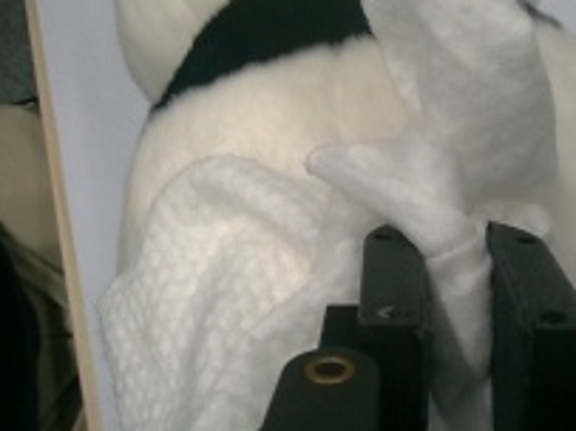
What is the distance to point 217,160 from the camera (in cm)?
12.9

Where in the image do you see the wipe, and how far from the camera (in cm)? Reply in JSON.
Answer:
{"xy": [455, 72], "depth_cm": 10.2}

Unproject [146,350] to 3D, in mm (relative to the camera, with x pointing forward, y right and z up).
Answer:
(114, -25, -24)

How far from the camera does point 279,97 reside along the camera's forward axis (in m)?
0.147

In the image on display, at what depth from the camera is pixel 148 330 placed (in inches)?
4.54

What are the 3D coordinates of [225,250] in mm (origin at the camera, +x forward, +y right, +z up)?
(114, -11, -6)

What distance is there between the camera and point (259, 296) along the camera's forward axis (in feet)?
0.342

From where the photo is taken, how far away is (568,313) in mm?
71

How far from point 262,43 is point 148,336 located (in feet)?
0.267

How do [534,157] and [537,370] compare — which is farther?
[534,157]

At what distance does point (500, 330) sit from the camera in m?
0.083

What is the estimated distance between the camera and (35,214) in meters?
0.382

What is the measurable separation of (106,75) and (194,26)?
132mm

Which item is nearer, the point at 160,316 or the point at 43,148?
the point at 160,316

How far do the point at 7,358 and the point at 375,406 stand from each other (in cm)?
32.1

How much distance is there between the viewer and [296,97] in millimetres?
143

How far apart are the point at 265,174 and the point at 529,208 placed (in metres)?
0.052
